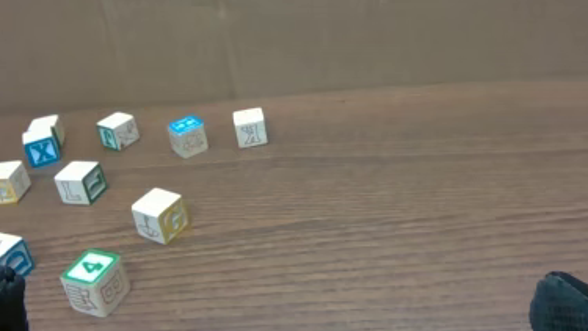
**Would the horizontal pixel coordinate of the centre be larger than that of the white teal-sided wooden cube near (x=94, y=278)?**
Yes.

**Is a right pan the correct fix for the white teal-sided wooden cube near (x=94, y=278) being off-centre?**
No.

